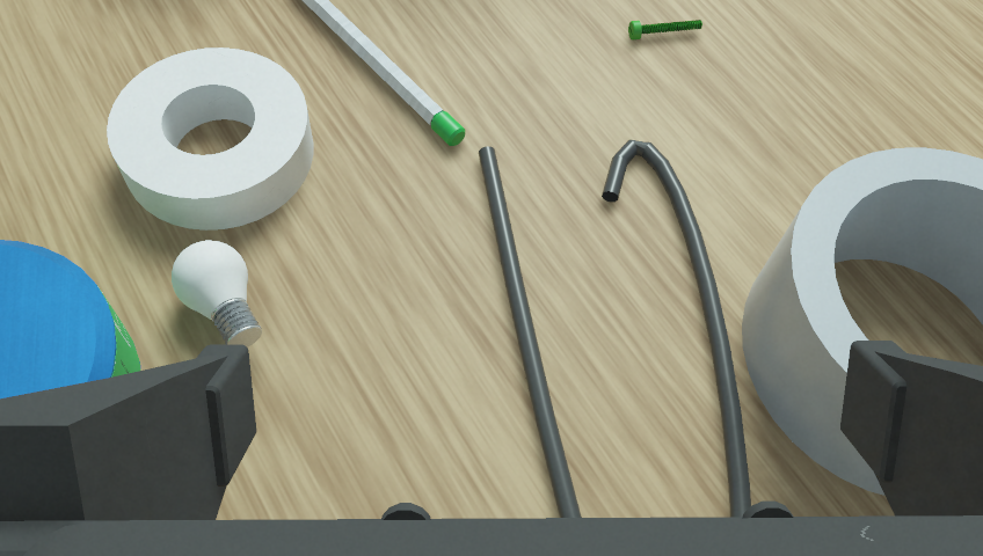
Query: Robot, is the pencil under 10 centimeters from your finger tips? Reply YES or NO.
Result: NO
Query: does the gripper's pointing line pass within 3 centimeters of the bolt
Reply YES or NO.
Result: NO
Query: distance gripper fingertips→the roll of tape at 807,306? Tell me briefly.
Result: Around 13.4 centimeters, I'd say.
Query: to point at the roll of tape at 195,102 how must the gripper move in left right and up down
Tell me briefly.
Result: Translate 11.8 centimeters left and 2.3 centimeters up.
Query: You're looking through the wrist camera. How would you move to aim straight at the point at 402,34? Tell me briefly.
Result: Go 4.6 centimeters left and 4.5 centimeters up.
Query: fingertips to the bulb under 10 centimeters? Reply YES or NO.
Result: NO
Query: To have my jaws aim straight at the point at 394,461, which way in my camera view: up or down? Tell me briefly.
Result: Should be down.
Query: Does the end effector have to travel left to line up with the point at 94,195? Reply YES or NO.
Result: YES
